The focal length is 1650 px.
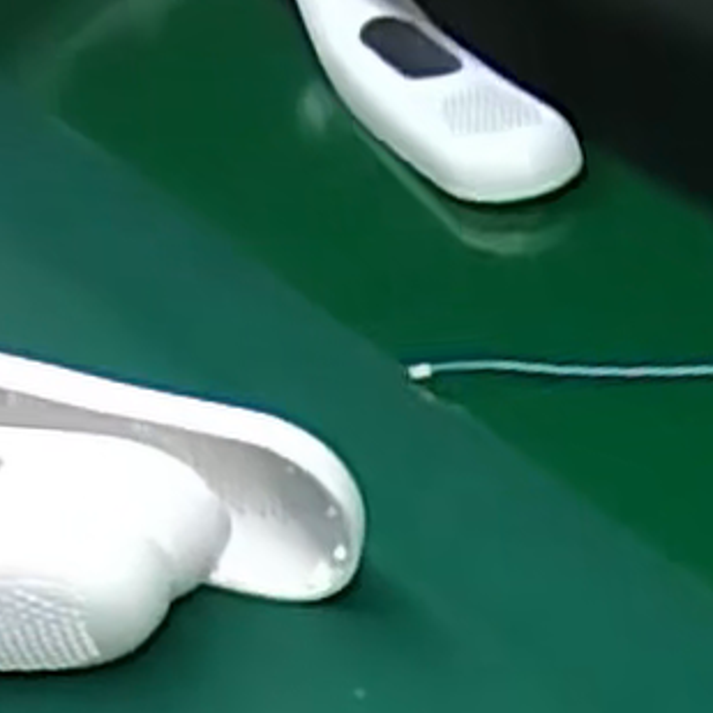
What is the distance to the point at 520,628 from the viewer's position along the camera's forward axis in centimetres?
40.6

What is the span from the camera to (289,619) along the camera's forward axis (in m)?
0.409

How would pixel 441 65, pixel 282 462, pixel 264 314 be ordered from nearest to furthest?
pixel 282 462 < pixel 264 314 < pixel 441 65

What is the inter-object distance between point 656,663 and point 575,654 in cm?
1.9

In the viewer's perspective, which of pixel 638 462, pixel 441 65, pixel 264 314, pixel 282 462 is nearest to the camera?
pixel 282 462

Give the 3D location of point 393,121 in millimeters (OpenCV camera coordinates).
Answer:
(14, -88, 613)

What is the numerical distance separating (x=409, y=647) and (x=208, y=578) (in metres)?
0.053

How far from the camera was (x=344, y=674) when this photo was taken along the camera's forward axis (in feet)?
1.287

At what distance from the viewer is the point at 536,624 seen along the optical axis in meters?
0.407

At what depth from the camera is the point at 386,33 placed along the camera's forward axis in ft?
2.113

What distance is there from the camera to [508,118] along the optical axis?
59.0 cm

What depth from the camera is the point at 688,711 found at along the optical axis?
381mm

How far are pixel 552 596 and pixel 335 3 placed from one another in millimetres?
308

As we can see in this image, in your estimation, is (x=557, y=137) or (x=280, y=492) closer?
(x=280, y=492)

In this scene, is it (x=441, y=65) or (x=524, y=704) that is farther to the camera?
(x=441, y=65)

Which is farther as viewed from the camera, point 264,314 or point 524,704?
point 264,314

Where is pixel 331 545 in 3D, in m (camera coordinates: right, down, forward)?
(-0.006, 0.045, 0.399)

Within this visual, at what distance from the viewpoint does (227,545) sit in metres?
0.414

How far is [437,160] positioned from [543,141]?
4.0 cm

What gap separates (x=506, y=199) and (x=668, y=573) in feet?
0.584

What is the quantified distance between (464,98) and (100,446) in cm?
25.5

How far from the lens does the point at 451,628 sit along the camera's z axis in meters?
0.406

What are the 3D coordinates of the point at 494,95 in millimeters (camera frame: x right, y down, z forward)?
(51, -96, 601)
